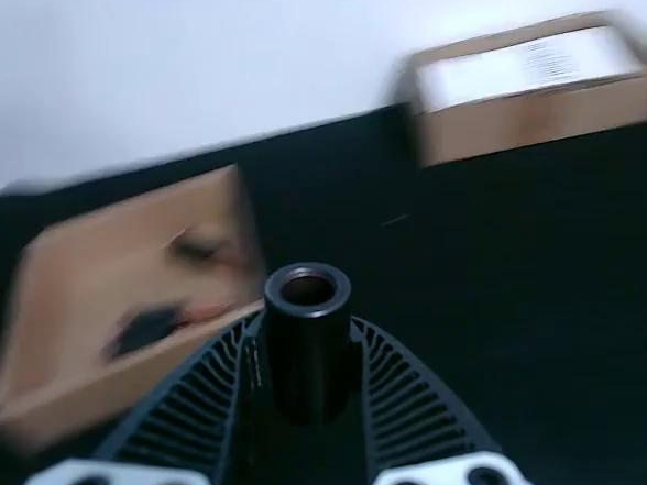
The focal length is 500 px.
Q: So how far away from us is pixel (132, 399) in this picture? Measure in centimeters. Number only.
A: 31.2
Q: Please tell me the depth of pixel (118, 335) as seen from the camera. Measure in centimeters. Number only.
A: 36.0
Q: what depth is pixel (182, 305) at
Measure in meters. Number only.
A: 0.371
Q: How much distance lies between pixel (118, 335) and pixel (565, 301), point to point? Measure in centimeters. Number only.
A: 30.3
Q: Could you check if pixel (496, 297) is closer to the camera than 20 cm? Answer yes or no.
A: No.
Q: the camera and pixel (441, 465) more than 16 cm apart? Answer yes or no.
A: No.
